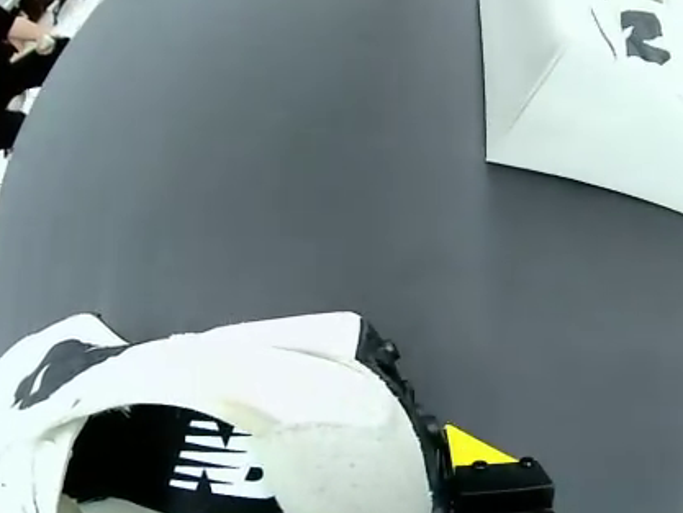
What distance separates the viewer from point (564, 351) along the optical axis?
0.212 metres

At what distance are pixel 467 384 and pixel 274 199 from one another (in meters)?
0.195

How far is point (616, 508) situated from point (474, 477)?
298mm

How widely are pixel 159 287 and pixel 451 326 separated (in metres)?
0.229

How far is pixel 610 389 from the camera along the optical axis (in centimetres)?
20.0

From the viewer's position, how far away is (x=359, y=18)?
0.956ft

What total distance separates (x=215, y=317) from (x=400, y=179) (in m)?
0.170

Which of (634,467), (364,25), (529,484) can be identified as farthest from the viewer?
(364,25)

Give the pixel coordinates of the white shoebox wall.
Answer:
(624,63)

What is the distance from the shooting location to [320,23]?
0.966 feet

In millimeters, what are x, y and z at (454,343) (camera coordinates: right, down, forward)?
(77, 60, 223)

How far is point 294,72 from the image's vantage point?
0.281 m

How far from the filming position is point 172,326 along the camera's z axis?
24.6cm

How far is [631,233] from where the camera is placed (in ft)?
0.730

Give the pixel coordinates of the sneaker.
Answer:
[248, 456]

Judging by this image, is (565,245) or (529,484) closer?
(529,484)

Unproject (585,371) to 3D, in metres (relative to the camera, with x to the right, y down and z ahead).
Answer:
(0.186, 0.086, 0.206)

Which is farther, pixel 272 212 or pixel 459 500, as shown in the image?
pixel 272 212

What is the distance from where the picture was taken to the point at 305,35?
0.292m
